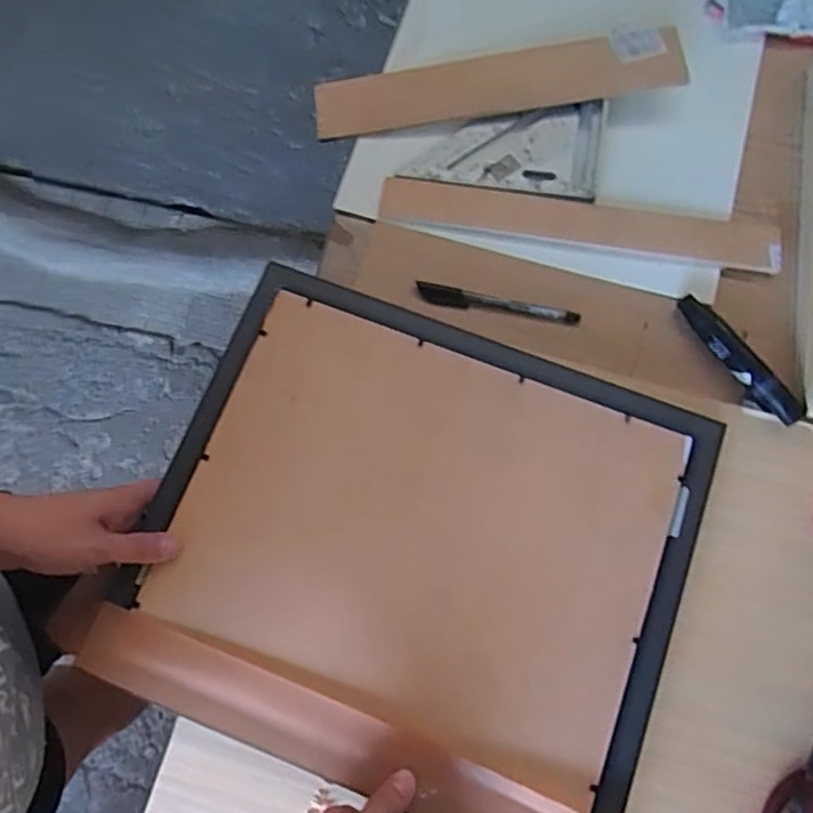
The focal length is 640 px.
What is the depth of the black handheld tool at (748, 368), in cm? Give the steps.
Edge pixels: (680, 298), (794, 423)
Physical span across the line of sight ≈ 14.0 cm
Apparent span = √((794 − 680)² + (423 − 298)²) = 169 px
Distance from the camera = focal length × physical span ÷ apparent span = 640 × 14.0 ÷ 169 = 53.0 cm
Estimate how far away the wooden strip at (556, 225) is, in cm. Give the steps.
Edge pixels: (381, 200), (781, 251)
Physical span across the line of sight ≈ 36.1 cm
Apparent span = √((781 − 381)² + (251 − 200)²) = 403 px
Distance from the camera = focal length × physical span ÷ apparent span = 640 × 36.1 ÷ 403 = 57.3 cm
